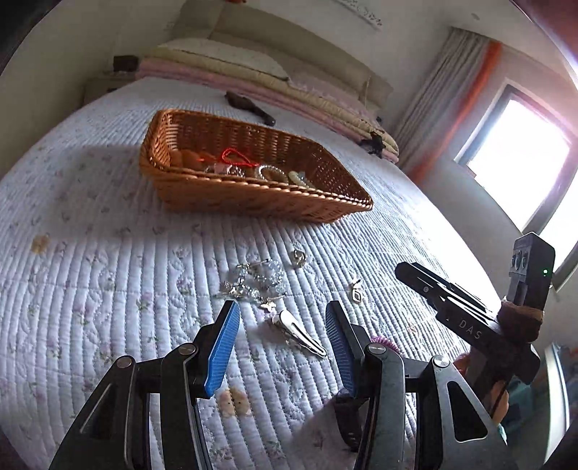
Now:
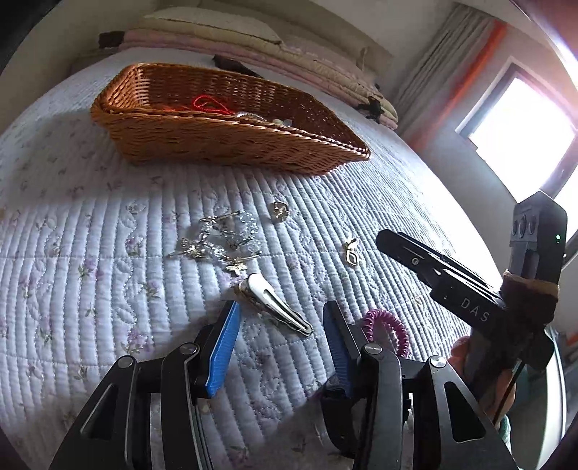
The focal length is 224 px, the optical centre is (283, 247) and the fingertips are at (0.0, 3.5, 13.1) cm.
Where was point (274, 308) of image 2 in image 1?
[298, 336]
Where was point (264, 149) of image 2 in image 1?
[285, 205]
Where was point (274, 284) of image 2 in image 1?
[297, 318]
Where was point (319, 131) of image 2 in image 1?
[328, 181]
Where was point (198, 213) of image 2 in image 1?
[234, 260]
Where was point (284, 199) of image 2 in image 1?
[301, 247]
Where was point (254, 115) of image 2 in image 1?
[273, 168]
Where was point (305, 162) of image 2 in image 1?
[318, 213]
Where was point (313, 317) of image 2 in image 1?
[326, 343]
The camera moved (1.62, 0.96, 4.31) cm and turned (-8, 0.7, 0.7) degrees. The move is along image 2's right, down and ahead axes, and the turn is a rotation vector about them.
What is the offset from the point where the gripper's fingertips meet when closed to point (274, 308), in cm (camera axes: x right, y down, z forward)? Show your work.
In image 1: (298, 336)
Lens distortion: too large to triangulate
Depth ≈ 12.9 cm
Right of the camera = (x - centre x) * depth / focal length = (274 - 283) * 12.9 / 224 = -0.5 cm
Down from the camera = (y - centre y) * depth / focal length = (308 - 247) * 12.9 / 224 = 3.5 cm
From the fingertips = (right, down, depth) - fingertips = (-0.5, 3.5, 12.9) - (0.0, 3.5, 13.1) = (-0.5, 0.0, -0.2) cm
Is that point where the fingertips would close? yes
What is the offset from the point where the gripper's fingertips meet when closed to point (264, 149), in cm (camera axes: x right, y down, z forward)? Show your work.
In image 1: (285, 205)
Lens distortion: too large to triangulate
Depth ≈ 18.6 cm
Right of the camera ≈ -1.7 cm
Down from the camera ≈ -8.7 cm
From the fingertips = (right, down, depth) - fingertips = (-1.7, -8.7, 18.6) - (0.0, 3.5, 13.1) = (-1.7, -12.2, 5.5) cm
Is that point where the fingertips would close? no
